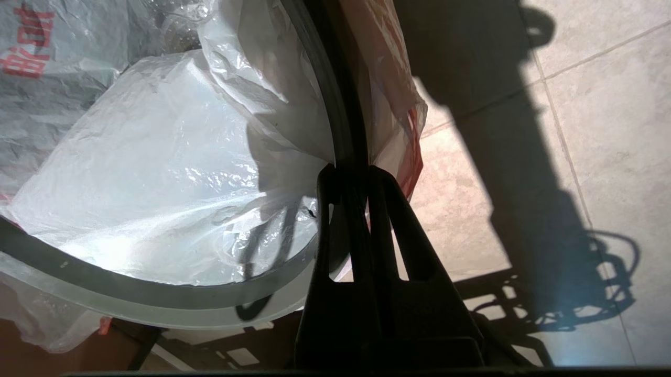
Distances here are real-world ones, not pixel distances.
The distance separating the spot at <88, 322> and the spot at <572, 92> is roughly 31.3 inches.
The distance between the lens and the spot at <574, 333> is 23.0 inches.
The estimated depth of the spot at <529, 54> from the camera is 13.4 inches.
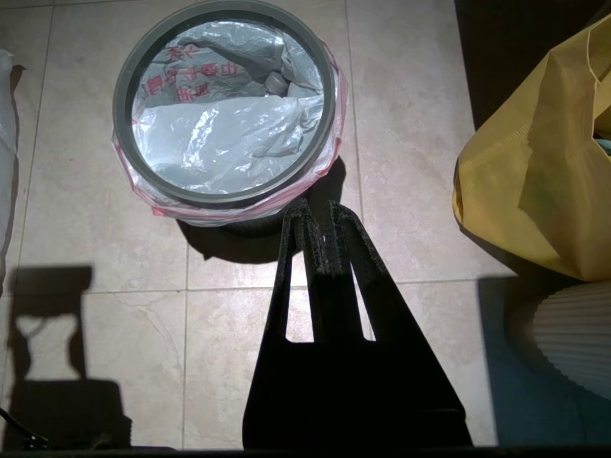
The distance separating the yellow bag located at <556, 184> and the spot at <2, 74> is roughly 36.6 inches.
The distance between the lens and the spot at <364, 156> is 28.8 inches.
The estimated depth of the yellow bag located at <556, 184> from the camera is 21.0 inches.
